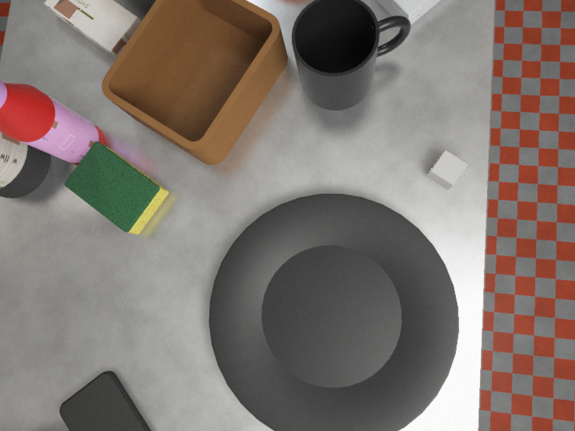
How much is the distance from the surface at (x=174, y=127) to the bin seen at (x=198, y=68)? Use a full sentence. The real-world distance between the surface at (x=174, y=127) and the bin seen at (x=198, y=68) is approximately 73 mm.
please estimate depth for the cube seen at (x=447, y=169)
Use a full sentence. The cube seen at (x=447, y=169) sits 445 mm from the camera.
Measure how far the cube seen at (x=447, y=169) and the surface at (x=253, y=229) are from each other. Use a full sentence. A straight line from the cube seen at (x=447, y=169) to the surface at (x=253, y=229) would be 200 mm long.
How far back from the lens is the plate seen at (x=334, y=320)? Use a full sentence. The distance from the camera to the plate seen at (x=334, y=320) is 460 mm.
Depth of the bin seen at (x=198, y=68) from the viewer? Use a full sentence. Seen from the camera, the bin seen at (x=198, y=68) lies at a depth of 517 mm.
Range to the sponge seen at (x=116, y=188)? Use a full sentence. The sponge seen at (x=116, y=188) appears at a camera distance of 480 mm.
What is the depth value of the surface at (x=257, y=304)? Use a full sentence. The surface at (x=257, y=304) is at a depth of 470 mm.
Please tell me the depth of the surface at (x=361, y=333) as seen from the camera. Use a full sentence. The surface at (x=361, y=333) lies at roughly 455 mm from the camera.
